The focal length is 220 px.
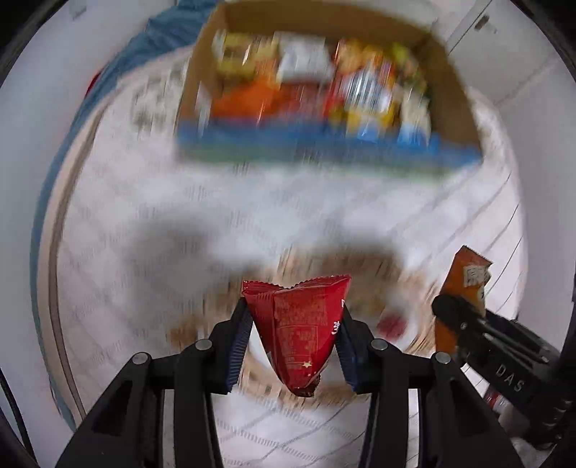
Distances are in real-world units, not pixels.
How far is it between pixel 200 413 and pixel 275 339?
0.166 feet

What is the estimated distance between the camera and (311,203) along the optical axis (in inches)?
10.46

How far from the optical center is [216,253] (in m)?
0.241

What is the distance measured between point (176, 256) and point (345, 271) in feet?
0.651

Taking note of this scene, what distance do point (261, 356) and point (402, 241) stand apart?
0.226 meters

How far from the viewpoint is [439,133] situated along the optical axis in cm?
23.2

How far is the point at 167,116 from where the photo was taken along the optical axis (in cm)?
23.9

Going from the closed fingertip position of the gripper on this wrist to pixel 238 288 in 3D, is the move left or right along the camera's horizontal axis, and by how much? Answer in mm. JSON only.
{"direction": "left", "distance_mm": 56}

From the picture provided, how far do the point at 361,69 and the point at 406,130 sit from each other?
0.111 m

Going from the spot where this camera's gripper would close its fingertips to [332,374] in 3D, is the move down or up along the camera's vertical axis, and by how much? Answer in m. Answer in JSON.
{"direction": "down", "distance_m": 0.130}

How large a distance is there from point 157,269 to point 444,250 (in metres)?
0.366

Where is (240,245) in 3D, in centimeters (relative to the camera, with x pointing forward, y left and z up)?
(25.0, 5.5, -0.1)

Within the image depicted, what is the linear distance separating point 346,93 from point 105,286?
0.380 m

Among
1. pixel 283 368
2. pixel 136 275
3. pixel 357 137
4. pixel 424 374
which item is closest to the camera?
pixel 424 374

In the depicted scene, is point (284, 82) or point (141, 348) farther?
point (284, 82)

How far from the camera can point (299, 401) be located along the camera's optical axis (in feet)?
0.740

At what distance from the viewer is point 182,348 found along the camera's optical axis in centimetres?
20.5

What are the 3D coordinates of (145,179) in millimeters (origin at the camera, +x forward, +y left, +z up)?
(228, 180, 81)

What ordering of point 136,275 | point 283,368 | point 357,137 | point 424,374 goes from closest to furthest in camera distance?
point 424,374 < point 283,368 < point 357,137 < point 136,275

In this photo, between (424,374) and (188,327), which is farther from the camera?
(188,327)

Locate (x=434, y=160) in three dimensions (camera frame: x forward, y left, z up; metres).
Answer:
(0.187, -0.156, 0.090)

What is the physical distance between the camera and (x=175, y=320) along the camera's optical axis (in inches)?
8.26

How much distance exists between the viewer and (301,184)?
26.8cm

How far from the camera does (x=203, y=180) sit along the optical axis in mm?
251

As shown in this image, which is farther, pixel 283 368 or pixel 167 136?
pixel 167 136

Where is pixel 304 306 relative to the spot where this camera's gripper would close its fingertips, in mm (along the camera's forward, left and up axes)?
(-36, -7, 7)

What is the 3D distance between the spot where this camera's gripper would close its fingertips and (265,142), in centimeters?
13.7
